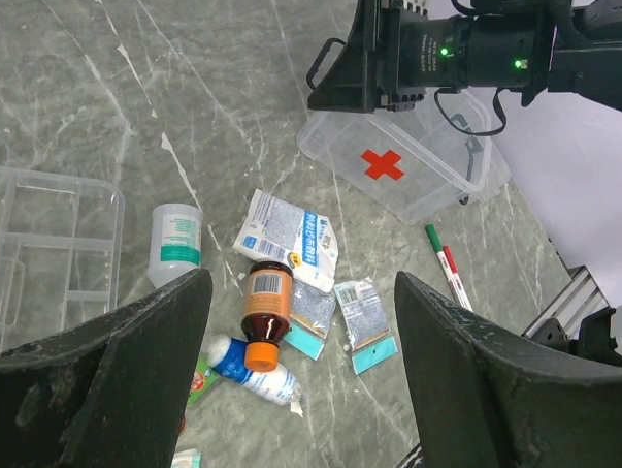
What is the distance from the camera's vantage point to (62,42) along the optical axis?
41.6 centimetres

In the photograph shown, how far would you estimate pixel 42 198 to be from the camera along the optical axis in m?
0.354

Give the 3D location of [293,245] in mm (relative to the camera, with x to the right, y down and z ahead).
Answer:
(-19, 12, 434)

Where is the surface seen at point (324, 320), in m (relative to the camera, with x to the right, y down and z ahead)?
(0.014, 0.092, 0.429)

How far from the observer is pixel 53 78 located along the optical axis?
1.307 ft

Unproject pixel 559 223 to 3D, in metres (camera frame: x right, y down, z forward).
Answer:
(0.489, -0.020, 0.780)

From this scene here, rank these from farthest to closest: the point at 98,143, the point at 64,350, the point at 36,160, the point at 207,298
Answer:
the point at 98,143
the point at 36,160
the point at 207,298
the point at 64,350

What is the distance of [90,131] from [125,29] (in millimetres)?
147

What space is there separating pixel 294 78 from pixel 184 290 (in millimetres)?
504

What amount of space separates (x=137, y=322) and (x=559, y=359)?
87 millimetres

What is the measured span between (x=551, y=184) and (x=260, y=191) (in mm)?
612

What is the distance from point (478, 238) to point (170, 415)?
0.612 m

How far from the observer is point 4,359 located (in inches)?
2.66

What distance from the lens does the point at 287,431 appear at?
38.6 centimetres

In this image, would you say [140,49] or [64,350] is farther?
[140,49]

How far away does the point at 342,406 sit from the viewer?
42.3 centimetres

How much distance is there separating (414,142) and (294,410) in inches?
12.11

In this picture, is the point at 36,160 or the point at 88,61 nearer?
the point at 36,160

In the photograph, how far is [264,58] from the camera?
0.551 meters

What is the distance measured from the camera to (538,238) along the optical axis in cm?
73.2

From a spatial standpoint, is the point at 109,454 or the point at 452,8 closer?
the point at 109,454

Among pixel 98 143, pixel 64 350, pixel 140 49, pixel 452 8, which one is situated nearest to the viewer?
pixel 64 350

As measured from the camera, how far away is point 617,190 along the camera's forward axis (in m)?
0.691
